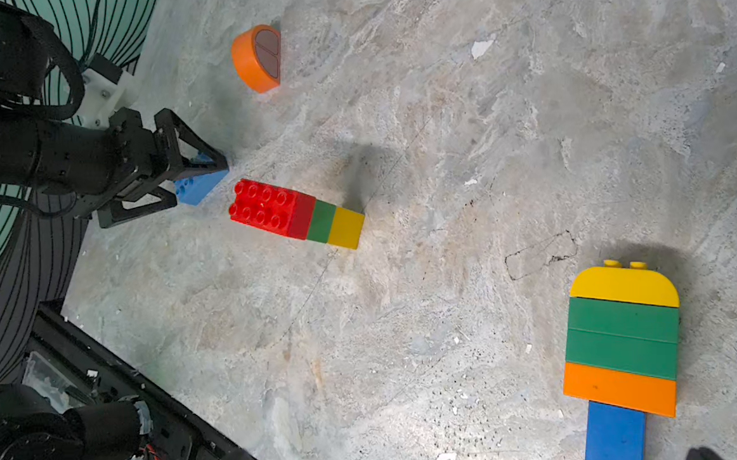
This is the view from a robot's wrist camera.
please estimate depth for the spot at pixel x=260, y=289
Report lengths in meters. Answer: 0.475 meters
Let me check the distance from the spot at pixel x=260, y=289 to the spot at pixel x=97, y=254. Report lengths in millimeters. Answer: 322 millimeters
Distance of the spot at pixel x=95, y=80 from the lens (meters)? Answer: 0.506 meters
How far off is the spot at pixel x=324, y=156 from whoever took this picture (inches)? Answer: 17.9 inches
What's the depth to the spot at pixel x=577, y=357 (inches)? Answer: 9.7 inches
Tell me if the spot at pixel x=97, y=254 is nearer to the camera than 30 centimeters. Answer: No
